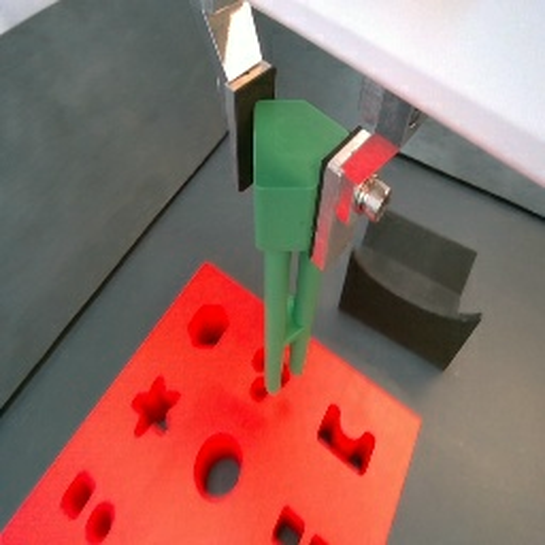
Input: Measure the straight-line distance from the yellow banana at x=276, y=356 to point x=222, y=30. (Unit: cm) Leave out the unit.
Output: no yellow banana visible
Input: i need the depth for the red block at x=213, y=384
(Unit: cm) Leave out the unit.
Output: 28
